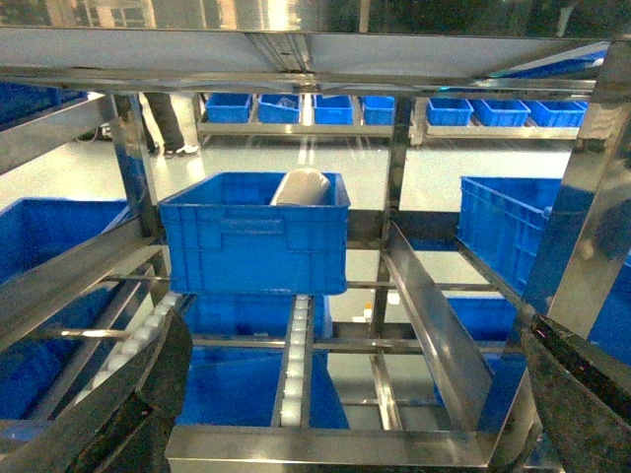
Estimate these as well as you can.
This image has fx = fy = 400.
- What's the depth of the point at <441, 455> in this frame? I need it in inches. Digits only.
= 16
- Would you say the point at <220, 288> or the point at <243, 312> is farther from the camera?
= point at <243, 312>
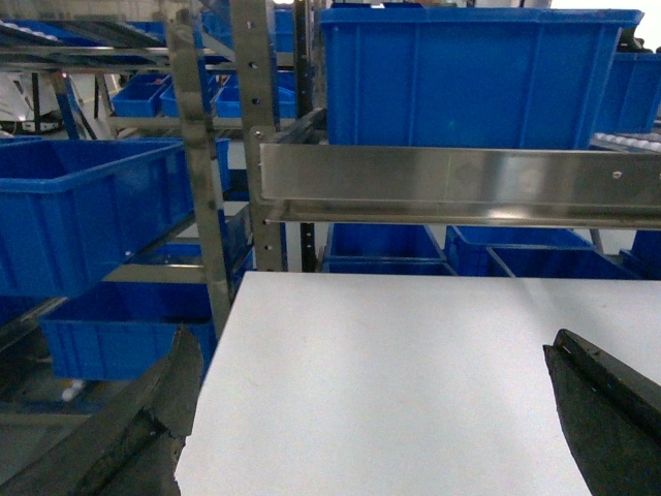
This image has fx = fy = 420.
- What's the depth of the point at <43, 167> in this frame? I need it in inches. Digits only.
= 37
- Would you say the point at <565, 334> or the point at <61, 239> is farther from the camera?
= point at <61, 239>
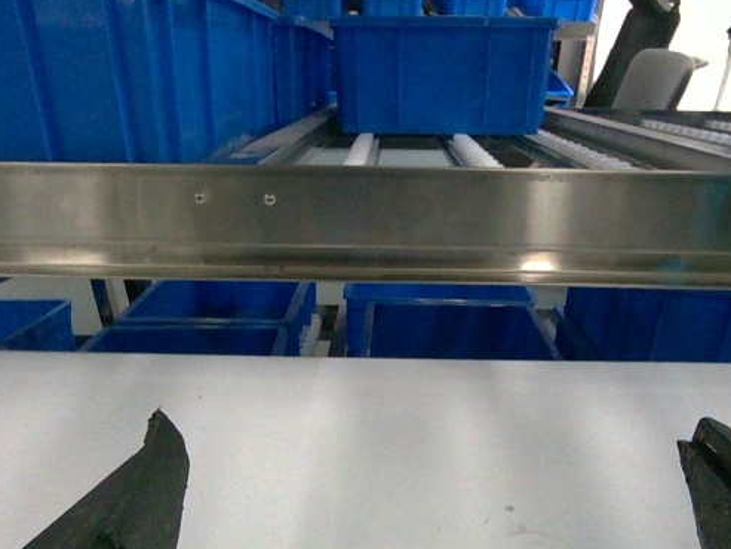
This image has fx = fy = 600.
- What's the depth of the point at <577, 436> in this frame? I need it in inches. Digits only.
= 18
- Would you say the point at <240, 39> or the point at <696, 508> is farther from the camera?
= point at <240, 39>
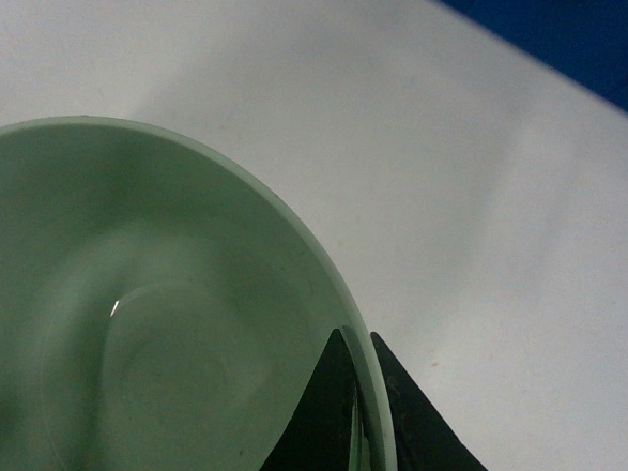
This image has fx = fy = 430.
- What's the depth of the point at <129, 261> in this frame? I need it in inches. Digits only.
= 5
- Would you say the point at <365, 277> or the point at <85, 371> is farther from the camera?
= point at <365, 277>
